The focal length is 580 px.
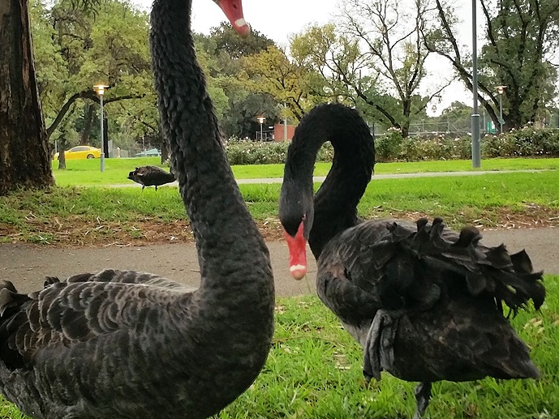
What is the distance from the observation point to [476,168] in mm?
14066

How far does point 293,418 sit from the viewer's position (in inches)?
92.1

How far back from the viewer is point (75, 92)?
2276 cm

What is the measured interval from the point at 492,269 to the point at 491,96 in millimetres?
31290

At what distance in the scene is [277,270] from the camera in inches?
183

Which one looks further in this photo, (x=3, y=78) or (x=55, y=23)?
(x=55, y=23)

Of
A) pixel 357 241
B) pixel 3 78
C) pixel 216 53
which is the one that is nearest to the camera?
pixel 357 241

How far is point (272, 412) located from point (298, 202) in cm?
89

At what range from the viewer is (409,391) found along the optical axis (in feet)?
8.41

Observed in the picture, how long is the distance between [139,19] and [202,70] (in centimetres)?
2141

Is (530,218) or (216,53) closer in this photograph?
(530,218)

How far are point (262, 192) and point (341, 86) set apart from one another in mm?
22753

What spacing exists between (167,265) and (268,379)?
211 cm

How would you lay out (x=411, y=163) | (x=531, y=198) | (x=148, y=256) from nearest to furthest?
(x=148, y=256)
(x=531, y=198)
(x=411, y=163)

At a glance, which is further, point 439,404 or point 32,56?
point 32,56

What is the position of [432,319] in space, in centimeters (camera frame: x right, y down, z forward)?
(49, 36, 192)

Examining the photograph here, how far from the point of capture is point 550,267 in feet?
14.9

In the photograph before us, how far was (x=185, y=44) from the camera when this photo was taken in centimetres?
161

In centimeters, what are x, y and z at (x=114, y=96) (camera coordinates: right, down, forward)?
(-653, -450, 2241)

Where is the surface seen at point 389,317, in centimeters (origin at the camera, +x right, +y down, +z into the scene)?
(37, 36, 201)

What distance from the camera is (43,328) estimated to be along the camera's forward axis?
168 centimetres

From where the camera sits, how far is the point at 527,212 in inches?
270

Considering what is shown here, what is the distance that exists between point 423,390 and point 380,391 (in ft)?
1.17
